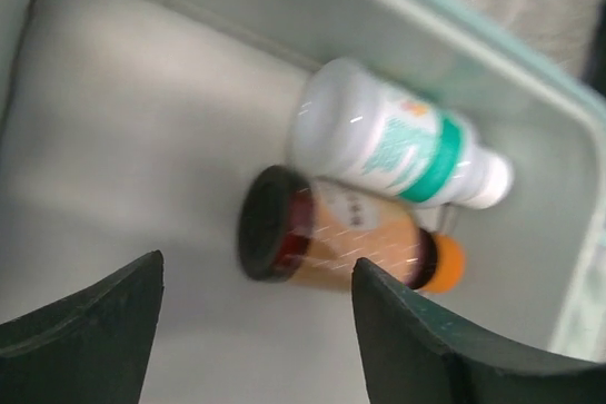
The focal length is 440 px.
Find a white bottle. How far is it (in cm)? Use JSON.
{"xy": [387, 144], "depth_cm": 15.7}
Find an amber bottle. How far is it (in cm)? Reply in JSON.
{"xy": [348, 247], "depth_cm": 15.9}
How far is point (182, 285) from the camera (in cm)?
18.4
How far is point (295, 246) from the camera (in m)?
0.16
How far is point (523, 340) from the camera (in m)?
0.18
